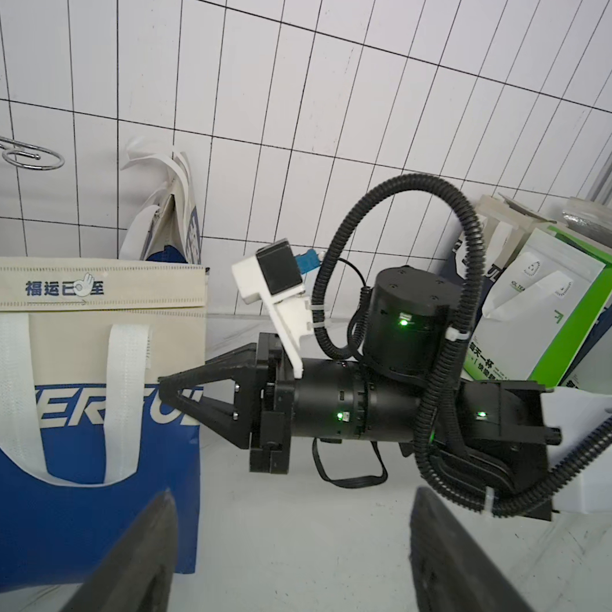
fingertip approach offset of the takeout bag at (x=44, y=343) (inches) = 6.6
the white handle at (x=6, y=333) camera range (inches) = 10.6
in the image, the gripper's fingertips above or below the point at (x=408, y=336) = below
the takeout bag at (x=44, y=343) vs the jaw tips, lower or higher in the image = higher
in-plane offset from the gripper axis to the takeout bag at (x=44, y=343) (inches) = left 6.6; down 2.9
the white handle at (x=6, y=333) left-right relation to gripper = left
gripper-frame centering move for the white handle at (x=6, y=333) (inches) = left 7.5; down 2.5
